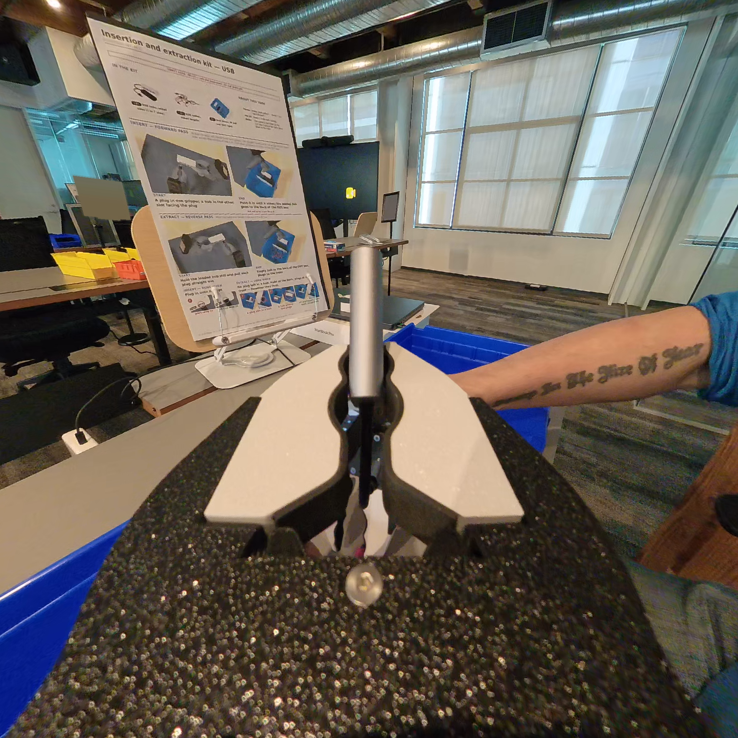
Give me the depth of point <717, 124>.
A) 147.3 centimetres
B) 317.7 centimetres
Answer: B
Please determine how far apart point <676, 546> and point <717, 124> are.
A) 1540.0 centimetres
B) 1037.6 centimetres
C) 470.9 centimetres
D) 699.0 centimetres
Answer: C
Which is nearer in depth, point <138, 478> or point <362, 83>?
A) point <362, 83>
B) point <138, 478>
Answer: B
